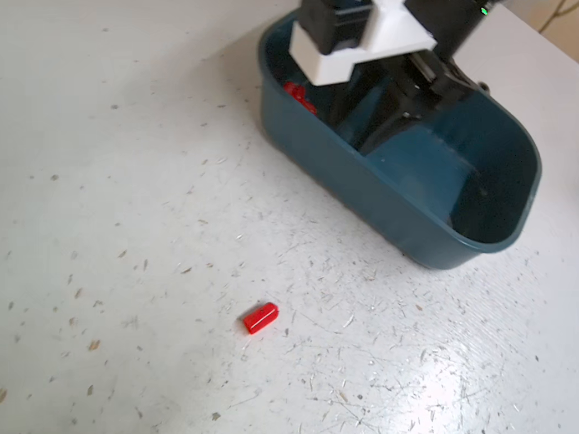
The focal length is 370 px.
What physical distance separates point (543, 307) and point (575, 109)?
13.14 inches

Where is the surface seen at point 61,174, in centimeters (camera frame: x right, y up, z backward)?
(-14.9, 2.5, -27.8)

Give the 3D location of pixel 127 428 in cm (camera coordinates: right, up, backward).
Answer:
(-8.7, -11.0, -21.2)

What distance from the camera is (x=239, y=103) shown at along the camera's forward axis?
1.131ft

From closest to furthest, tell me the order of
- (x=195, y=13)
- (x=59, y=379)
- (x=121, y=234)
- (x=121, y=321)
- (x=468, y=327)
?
1. (x=59, y=379)
2. (x=121, y=321)
3. (x=121, y=234)
4. (x=468, y=327)
5. (x=195, y=13)

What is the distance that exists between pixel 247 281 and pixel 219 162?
3.79 inches

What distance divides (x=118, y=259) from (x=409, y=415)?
21.8cm

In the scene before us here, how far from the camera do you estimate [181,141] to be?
312 millimetres

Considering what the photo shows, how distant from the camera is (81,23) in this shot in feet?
1.14

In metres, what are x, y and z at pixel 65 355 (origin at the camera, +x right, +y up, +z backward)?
(-0.124, -0.074, -0.225)

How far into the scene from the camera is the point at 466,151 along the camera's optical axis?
1.203ft

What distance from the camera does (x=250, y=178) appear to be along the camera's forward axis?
309 mm

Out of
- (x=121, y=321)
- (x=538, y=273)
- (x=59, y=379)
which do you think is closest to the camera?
(x=59, y=379)

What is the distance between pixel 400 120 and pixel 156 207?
0.626ft

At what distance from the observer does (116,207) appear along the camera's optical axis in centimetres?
27.4

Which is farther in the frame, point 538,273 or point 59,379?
point 538,273

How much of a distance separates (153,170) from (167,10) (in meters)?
0.17

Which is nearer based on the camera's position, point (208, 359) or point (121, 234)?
point (208, 359)

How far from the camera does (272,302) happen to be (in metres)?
0.26

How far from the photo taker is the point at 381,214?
0.29m

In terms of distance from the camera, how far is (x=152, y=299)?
0.25 m

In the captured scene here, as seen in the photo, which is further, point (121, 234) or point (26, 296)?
point (121, 234)

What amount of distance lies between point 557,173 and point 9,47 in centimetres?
53.9
